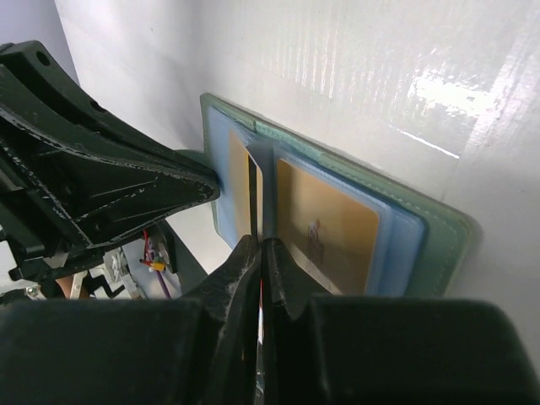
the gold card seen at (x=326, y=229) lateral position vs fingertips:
Right 2.5 cm
